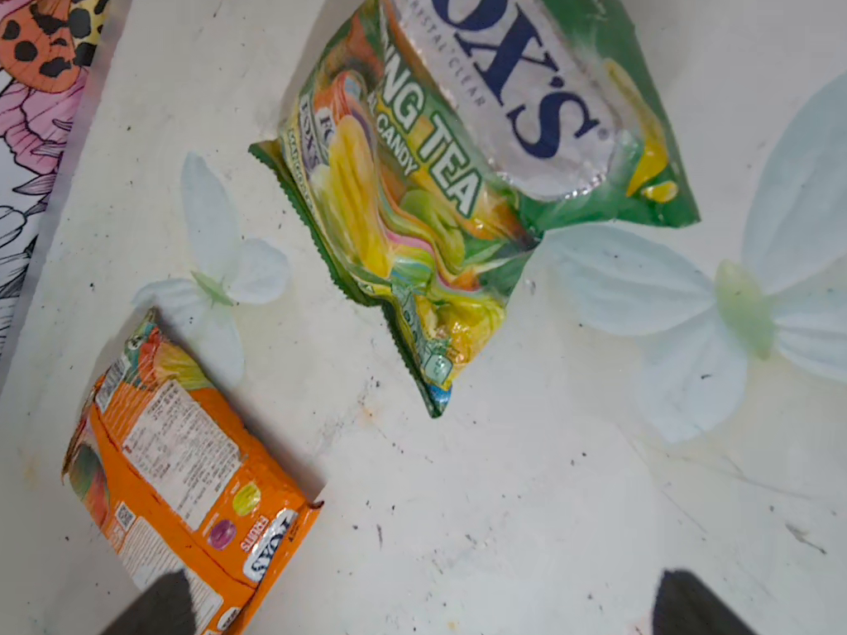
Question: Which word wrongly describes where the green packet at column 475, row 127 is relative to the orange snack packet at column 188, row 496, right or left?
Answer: Left.

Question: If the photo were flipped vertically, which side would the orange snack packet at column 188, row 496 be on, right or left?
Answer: Left.

